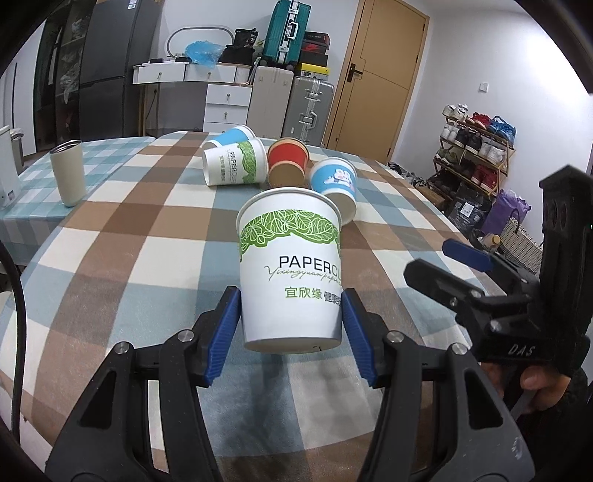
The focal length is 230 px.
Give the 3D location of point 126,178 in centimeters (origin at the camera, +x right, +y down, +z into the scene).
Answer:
(-30.4, -10.6, 32.8)

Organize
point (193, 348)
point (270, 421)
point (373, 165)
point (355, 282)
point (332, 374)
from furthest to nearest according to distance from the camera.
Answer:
1. point (373, 165)
2. point (355, 282)
3. point (332, 374)
4. point (270, 421)
5. point (193, 348)

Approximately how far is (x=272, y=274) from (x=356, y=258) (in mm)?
195

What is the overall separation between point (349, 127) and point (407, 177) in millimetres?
891

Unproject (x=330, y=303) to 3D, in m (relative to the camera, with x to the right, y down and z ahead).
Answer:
(0.019, 0.033, 0.107)

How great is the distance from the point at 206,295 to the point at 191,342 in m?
0.125

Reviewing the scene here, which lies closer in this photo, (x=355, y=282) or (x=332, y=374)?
(x=332, y=374)

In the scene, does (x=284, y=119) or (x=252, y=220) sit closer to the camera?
(x=252, y=220)

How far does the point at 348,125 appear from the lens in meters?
2.392

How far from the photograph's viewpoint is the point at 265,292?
0.105 meters

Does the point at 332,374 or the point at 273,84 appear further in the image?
the point at 273,84

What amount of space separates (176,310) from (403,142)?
3200 mm

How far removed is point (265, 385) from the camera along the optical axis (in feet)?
0.453

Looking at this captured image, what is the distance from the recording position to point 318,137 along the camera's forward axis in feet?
6.039

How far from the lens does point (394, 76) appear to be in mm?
2132

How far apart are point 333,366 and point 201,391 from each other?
10.3 cm

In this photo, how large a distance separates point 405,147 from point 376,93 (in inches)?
32.19

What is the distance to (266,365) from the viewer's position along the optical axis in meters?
0.151

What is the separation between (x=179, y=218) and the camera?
272 millimetres

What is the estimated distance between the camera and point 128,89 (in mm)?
1318

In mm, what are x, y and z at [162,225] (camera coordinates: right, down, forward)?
(-161, -13, 253)

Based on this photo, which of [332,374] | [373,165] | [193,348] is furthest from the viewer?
[373,165]

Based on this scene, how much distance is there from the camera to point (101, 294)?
0.510 ft
